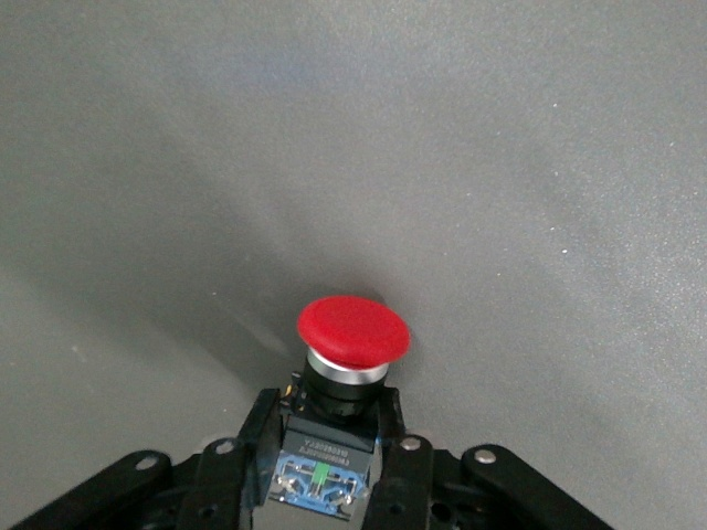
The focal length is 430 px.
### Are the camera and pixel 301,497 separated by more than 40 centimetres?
Nope.

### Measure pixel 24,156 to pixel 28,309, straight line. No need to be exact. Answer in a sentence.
That's roughly 7 centimetres.

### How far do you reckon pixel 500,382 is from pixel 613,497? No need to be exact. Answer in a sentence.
The distance is about 7 centimetres.

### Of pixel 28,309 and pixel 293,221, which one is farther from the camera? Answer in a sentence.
I'd go with pixel 28,309.

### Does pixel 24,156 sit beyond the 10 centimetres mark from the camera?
Yep.

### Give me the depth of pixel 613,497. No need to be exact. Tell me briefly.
17 centimetres or so.

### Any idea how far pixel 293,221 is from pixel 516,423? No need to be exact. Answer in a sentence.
I get 12 centimetres.

